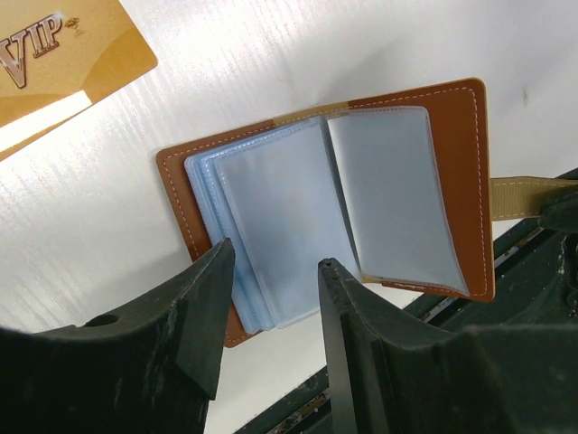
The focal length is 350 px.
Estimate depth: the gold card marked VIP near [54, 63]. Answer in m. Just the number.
0.135
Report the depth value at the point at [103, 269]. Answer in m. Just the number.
0.157
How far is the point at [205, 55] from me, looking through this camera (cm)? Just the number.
15.5
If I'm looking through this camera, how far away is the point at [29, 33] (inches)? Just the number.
5.1
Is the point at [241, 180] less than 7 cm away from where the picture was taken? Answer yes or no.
No
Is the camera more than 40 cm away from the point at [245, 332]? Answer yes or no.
No
